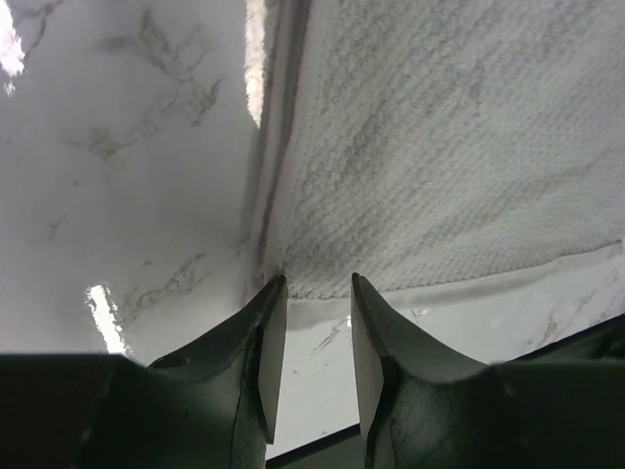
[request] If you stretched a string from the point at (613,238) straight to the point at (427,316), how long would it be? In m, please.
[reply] 0.150 metres
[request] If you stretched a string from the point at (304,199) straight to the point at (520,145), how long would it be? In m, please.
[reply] 0.103 metres
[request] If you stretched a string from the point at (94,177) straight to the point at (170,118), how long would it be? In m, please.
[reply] 0.026 metres
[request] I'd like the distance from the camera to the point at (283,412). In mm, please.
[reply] 215 millimetres
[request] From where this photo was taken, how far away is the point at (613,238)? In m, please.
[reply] 0.260 metres
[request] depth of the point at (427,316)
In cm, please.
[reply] 22.1 centimetres
